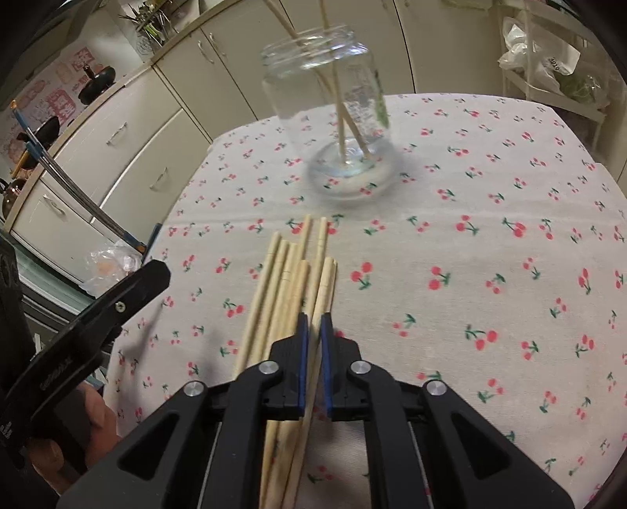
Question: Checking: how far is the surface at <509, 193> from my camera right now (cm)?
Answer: ~13.1 centimetres

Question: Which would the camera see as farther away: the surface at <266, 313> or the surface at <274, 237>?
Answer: the surface at <274, 237>

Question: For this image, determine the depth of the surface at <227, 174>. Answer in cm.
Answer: ~26.4 centimetres

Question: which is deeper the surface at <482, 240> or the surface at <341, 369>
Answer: the surface at <482, 240>

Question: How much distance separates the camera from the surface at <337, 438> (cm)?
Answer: ~10.0 centimetres

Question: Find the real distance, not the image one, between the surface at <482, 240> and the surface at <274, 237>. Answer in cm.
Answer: ~14.6 centimetres

